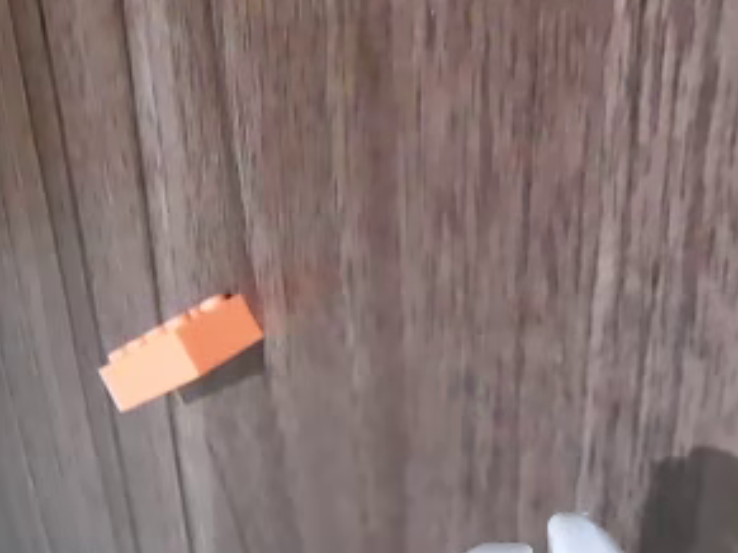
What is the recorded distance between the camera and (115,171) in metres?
0.20

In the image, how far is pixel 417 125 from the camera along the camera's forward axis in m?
0.14

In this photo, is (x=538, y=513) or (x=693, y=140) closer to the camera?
(x=693, y=140)

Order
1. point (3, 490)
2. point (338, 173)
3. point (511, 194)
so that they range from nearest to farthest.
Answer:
point (511, 194)
point (338, 173)
point (3, 490)

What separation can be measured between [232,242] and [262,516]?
0.224 ft

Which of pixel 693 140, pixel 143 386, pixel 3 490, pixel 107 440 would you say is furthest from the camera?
pixel 3 490

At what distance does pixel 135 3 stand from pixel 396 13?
0.06 metres

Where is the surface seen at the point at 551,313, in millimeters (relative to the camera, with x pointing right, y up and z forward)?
(28, -6, 132)

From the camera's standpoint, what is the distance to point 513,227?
132 millimetres

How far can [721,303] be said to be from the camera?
0.375ft

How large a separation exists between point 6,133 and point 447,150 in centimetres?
13.0

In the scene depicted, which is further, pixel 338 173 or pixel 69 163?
pixel 69 163

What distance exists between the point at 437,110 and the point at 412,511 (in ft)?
0.26

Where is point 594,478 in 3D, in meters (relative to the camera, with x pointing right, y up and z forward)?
(0.036, -0.032, 0.138)

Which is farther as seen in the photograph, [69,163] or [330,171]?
[69,163]

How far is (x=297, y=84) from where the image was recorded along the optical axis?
5.91 inches

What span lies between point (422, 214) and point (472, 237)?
10 millimetres

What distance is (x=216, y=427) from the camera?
0.20m

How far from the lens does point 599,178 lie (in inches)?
4.70

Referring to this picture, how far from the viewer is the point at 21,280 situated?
240mm

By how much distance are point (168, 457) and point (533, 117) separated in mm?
142

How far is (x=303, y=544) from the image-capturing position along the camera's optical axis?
20.0 cm

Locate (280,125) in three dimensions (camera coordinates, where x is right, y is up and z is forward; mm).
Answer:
(-16, 27, 156)
